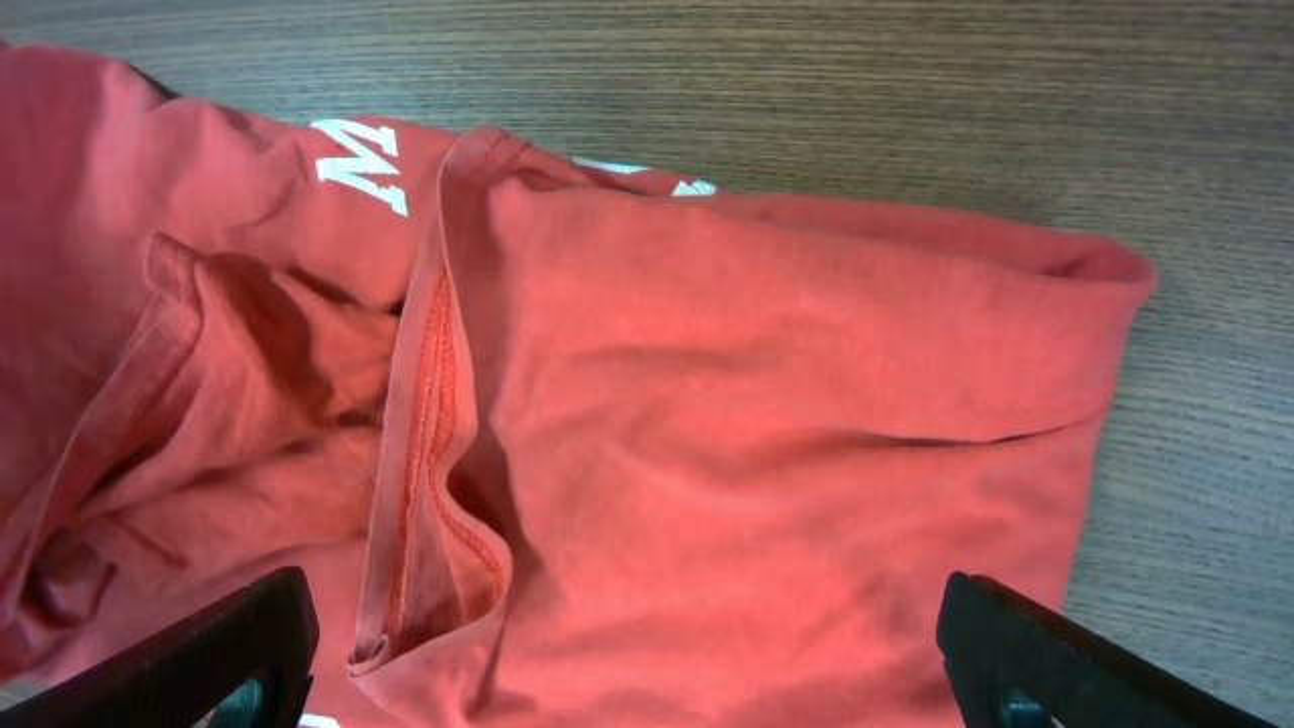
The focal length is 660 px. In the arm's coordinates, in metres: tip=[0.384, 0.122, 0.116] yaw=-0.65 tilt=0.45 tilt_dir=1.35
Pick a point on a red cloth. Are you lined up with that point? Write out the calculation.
Red cloth: pixel (654, 423)
Where the gripper would land: (711, 467)
Gap right in the image ≈ -0.017 m
Gap up in the image ≈ 0.013 m
Image right, in the arm's axes = (cos(yaw), sin(yaw)) = (cos(-0.65), sin(-0.65)) = (0.796, -0.605)
Image up, in the arm's axes = (-sin(yaw), cos(yaw)) = (0.605, 0.796)
Move = gap right × image right + gap up × image up = -0.017 × (0.796, -0.605) + 0.013 × (0.605, 0.796) = (-0.006, 0.021) m
New position = tip + move = (0.384, 0.122) + (-0.006, 0.021) = (0.378, 0.143) m
Length of the move = √((-0.006)² + 0.021²) = 0.022 m
Lined up (within 0.02 m)? 0.022 ≥ 0.02, so no
